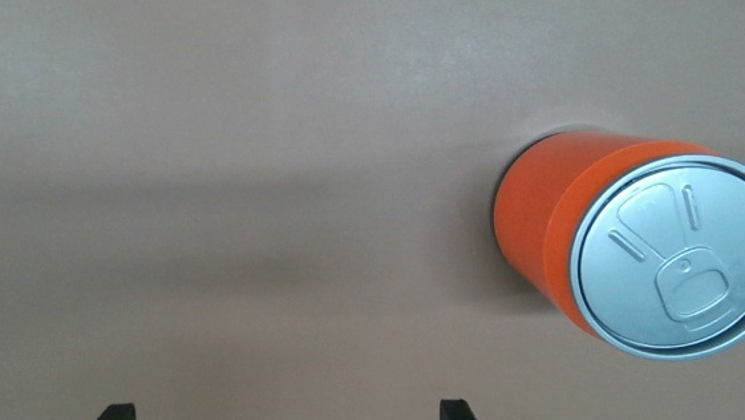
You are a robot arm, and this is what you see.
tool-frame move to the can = right 245mm, up 28mm, forward 235mm
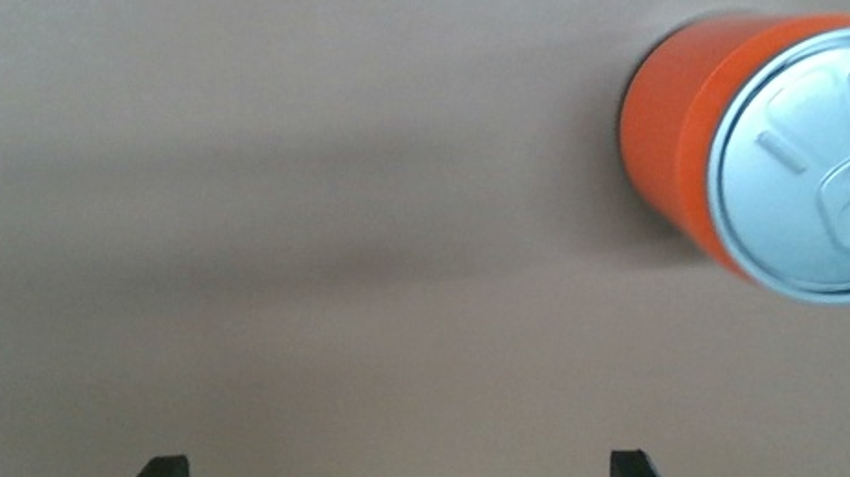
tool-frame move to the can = right 230mm, up 64mm, forward 259mm
